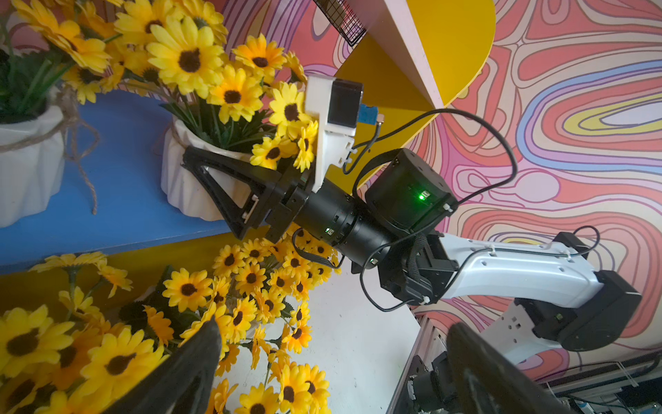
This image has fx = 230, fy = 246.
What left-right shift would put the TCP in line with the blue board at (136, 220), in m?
0.177 m to the left
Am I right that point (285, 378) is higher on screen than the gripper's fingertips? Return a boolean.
false
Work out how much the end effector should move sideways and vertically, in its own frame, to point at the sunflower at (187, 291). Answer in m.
0.127 m to the left, 0.068 m down
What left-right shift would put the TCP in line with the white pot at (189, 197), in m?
0.134 m to the left
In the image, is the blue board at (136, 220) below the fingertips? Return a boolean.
false
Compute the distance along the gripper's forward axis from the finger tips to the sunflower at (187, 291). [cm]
8.7 cm
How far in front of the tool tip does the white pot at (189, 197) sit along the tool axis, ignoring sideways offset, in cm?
13.4 cm
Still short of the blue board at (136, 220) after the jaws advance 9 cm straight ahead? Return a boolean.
true
